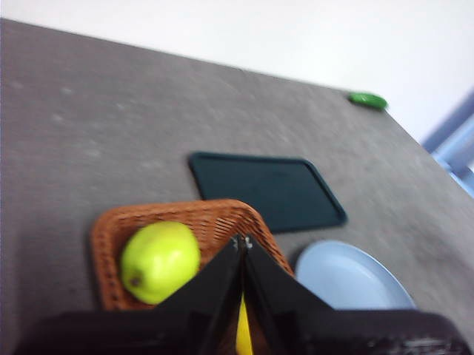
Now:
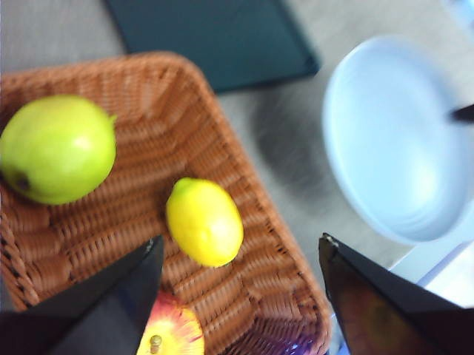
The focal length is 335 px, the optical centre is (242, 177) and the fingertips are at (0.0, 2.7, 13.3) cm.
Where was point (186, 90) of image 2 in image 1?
[248, 224]
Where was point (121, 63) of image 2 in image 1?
[202, 203]
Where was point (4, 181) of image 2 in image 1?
[121, 280]
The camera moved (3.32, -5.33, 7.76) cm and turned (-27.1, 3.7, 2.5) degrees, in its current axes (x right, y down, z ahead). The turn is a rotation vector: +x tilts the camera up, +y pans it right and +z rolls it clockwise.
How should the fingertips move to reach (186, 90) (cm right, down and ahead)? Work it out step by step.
Same point in image 1: (248, 224)
Lens distortion: small
Without the rotation = (248, 224) rotated by (27.1, -3.7, -2.5) degrees = (224, 61)
Parallax in x = 224 - 186 = 38 px
Pixels from centre = 224 - 242 = -18 px
Depth = (focal length * move right - pixels from centre * move ahead) / parallax = (335 * 3.32 - (-18) * 7.76) / 38 = (1112.2 - (-139.68)) / 38 = 1251.88 / 38 = 32.9 cm
Right of the camera = (x - centre x) * depth / focal length = (186 - 242) * 32.9 / 335 = -5.5 cm
Down from the camera = (y - centre y) * depth / focal length = (90 - 177) * 32.9 / 335 = -8.5 cm
From the fingertips = (right, down, depth) - fingertips = (-5.5, -8.5, 32.9) - (0.0, 2.7, 13.3) = (-5.5, -11.2, 19.6) cm
Would closing now pinch that exact spot? no
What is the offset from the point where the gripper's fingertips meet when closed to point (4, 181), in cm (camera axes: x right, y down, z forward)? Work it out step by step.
Same point in image 1: (121, 280)
Lens distortion: small
Without the rotation = (121, 280) rotated by (27.1, -3.7, -2.5) degrees = (101, 124)
Parallax in x = 101 - 4 = 97 px
Pixels from centre = 101 - 242 = -141 px
Depth = (focal length * move right - pixels from centre * move ahead) / parallax = (335 * 3.32 - (-141) * 7.76) / 97 = (1112.2 - (-1094.16)) / 97 = 2206.36 / 97 = 22.7 cm
Right of the camera = (x - centre x) * depth / focal length = (4 - 242) * 22.7 / 335 = -16.1 cm
Down from the camera = (y - centre y) * depth / focal length = (181 - 177) * 22.7 / 335 = 0.3 cm
From the fingertips = (right, down, depth) - fingertips = (-16.1, 0.3, 22.7) - (0.0, 2.7, 13.3) = (-16.1, -2.4, 9.4) cm
Would closing now pinch that exact spot? no
